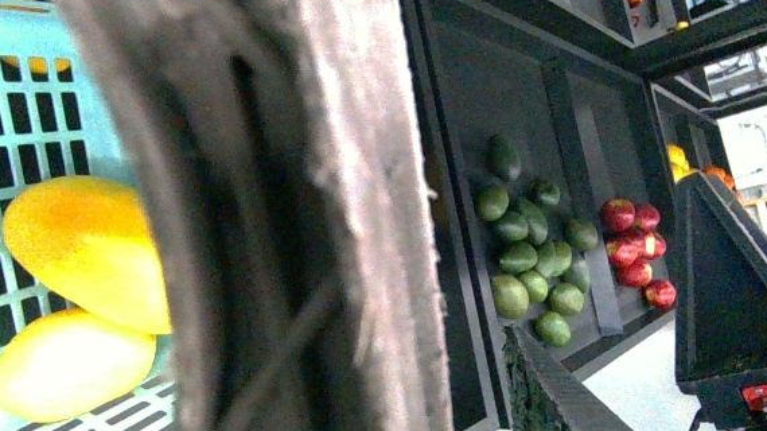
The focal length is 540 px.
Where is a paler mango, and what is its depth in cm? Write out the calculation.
Pixel: (66, 365)
Edge pixels: (5, 346), (128, 392)
Apparent span = sqrt((128 - 5)**2 + (392 - 346)**2) = 131 px
Real span ~ 6.2 cm
Depth = focal length * real span / apparent span = 540 * 6.2 / 131 = 25.6 cm
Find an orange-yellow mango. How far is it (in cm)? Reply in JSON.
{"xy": [85, 247], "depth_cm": 25.0}
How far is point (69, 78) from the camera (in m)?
0.30
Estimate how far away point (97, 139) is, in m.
0.31
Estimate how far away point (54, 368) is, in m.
0.26
